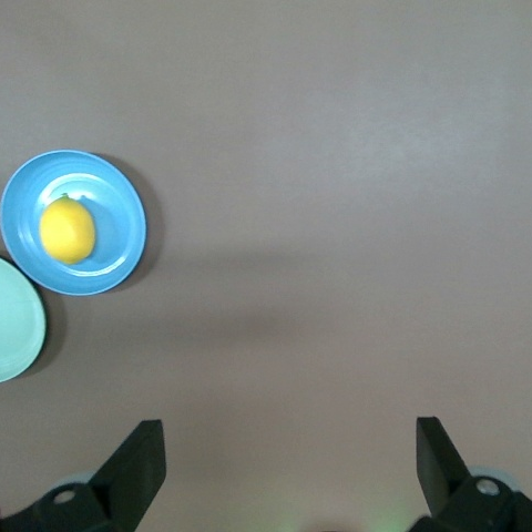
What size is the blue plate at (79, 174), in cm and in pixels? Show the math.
Physical span: about 19.9 cm
Edge pixels: (19, 169), (126, 276)
Span in pixels = sqrt((126 - 19)^2 + (276 - 169)^2) = 151 px
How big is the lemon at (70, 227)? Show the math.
Physical span: about 7.4 cm
Edge pixels: (46, 251), (87, 211)
Span in pixels = sqrt((87 - 46)^2 + (251 - 211)^2) = 57 px
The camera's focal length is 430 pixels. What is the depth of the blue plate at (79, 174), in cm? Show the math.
Distance from the camera = focal length * physical span / span in pixels = 430 * 19.9 / 151 = 56.7 cm
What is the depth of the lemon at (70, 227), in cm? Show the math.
Distance from the camera = focal length * physical span / span in pixels = 430 * 7.4 / 57 = 55.8 cm
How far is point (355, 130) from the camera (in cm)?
57.3
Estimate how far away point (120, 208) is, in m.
0.589
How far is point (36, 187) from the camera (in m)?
0.583
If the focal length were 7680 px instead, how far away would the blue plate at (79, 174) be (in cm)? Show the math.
Distance from the camera = focal length * physical span / span in pixels = 7680 * 19.9 / 151 = 1012.1 cm
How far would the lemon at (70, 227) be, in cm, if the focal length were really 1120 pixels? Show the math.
Distance from the camera = focal length * physical span / span in pixels = 1120 * 7.4 / 57 = 145.4 cm
